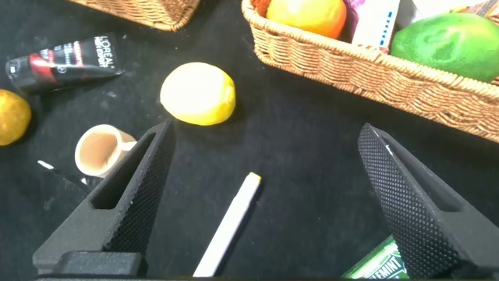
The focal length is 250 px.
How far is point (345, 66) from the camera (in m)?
0.228
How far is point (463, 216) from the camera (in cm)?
7.6
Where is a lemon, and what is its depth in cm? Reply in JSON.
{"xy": [198, 90], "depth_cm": 24.2}
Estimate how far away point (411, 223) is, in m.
0.085
